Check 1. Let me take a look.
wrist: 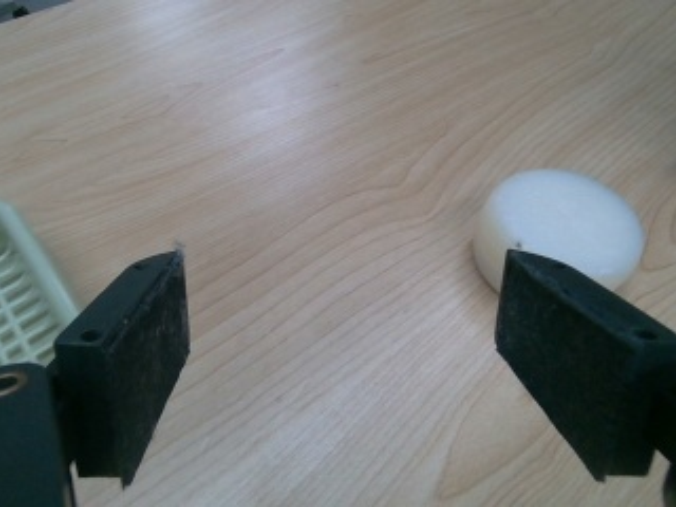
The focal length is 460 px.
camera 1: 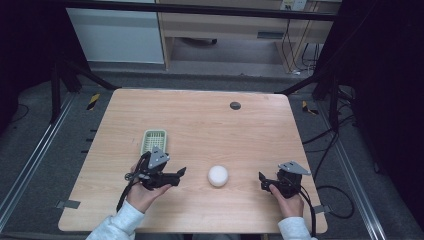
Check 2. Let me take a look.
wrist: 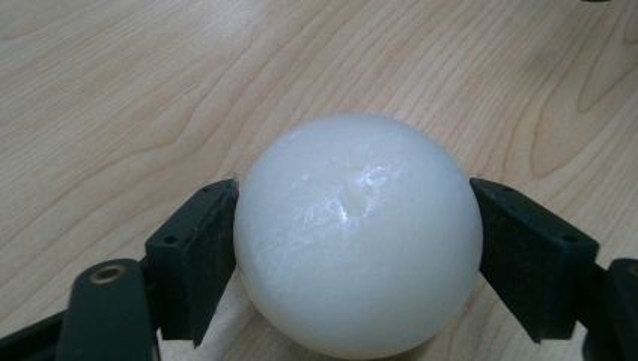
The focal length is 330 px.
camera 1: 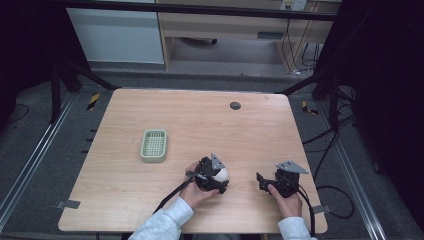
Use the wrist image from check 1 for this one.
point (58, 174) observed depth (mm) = 256
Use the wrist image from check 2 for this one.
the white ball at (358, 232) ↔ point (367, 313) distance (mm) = 16
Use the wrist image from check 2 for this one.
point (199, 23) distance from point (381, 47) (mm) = 89
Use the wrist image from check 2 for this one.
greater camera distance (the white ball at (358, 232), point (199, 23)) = point (199, 23)
